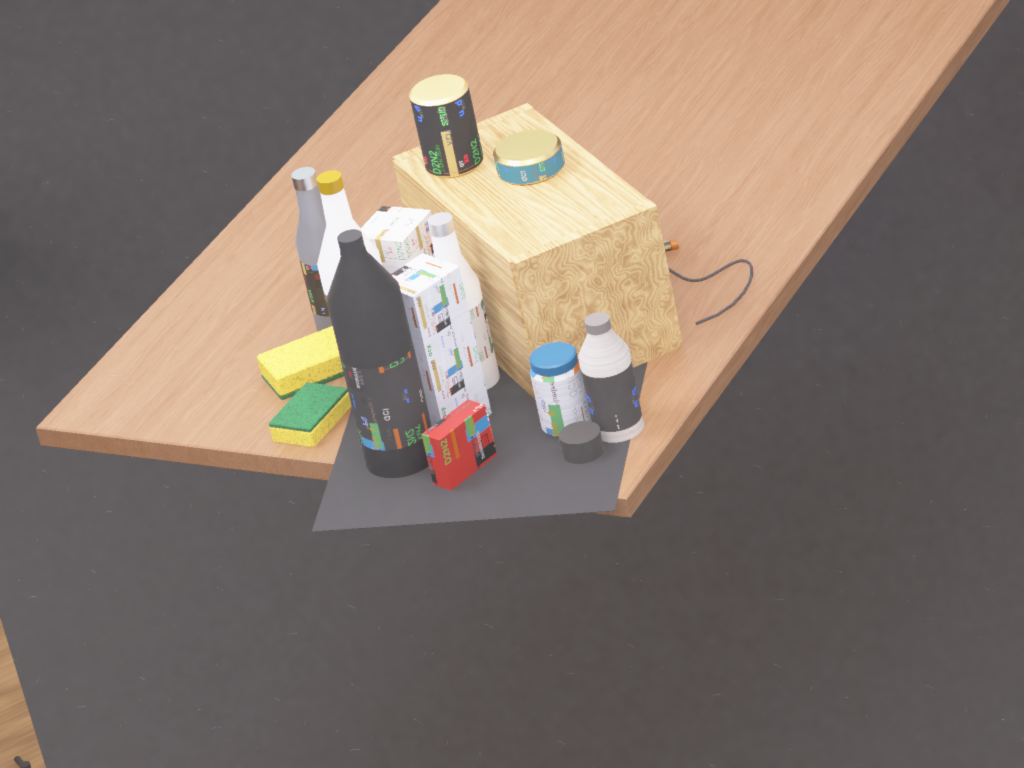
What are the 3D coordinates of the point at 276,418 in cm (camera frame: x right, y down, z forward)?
(-28.7, 4.2, 497.5)

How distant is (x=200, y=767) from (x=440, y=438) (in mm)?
1250

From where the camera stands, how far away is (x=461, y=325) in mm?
4866

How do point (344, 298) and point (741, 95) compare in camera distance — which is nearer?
point (344, 298)

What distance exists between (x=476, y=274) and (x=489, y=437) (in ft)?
0.779

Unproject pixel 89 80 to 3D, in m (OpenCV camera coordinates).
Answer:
(-0.810, -0.582, 7.829)

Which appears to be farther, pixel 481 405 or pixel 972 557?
pixel 972 557

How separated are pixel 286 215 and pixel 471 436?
751 mm

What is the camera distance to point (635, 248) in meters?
4.905

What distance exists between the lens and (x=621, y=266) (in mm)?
4907

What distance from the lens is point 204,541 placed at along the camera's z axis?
20.925ft

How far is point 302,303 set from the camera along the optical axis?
5258mm

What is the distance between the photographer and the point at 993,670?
18.777 ft

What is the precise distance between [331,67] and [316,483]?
143.9 cm

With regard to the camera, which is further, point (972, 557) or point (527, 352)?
point (972, 557)

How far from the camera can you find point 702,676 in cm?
583.7

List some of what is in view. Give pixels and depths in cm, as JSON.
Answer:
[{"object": "cylinder", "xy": [581, 442], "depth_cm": 480.2}, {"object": "box", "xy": [442, 335], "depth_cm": 484.7}]

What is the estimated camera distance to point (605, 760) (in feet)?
18.738
